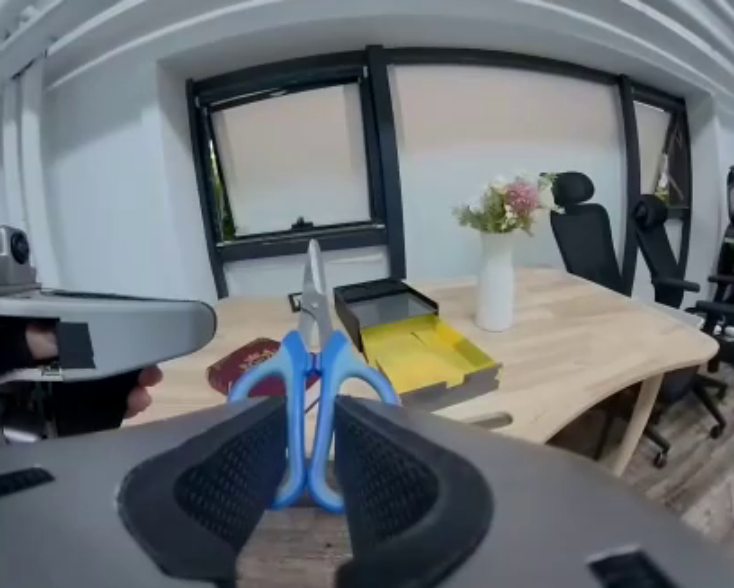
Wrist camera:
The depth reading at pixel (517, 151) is 1.302 m.
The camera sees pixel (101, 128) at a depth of 0.711 m.
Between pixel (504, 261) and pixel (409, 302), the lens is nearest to pixel (504, 261).
